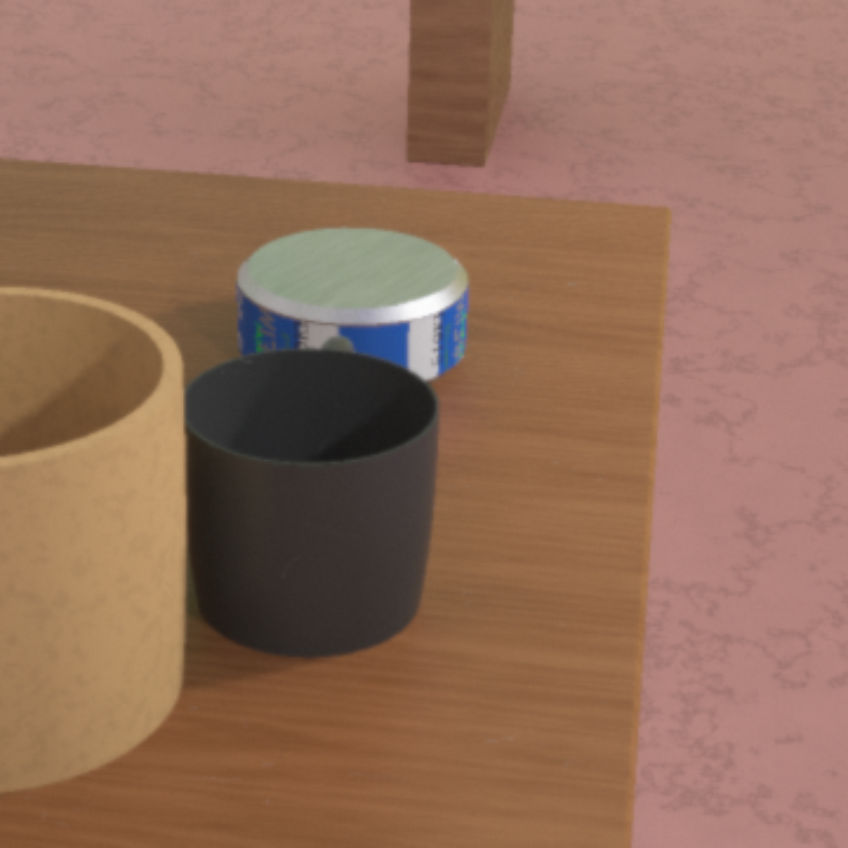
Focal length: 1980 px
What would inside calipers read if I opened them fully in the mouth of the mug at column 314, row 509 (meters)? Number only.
0.072
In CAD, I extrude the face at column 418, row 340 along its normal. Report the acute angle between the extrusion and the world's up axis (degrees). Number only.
90
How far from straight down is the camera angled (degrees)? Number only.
63
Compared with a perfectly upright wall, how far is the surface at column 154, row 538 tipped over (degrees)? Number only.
1
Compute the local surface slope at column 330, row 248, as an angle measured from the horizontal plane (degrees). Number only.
0
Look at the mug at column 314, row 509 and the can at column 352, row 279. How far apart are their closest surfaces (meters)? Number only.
0.050
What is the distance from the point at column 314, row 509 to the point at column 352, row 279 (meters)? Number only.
0.197
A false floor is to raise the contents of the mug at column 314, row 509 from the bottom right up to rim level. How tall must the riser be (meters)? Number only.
0.062
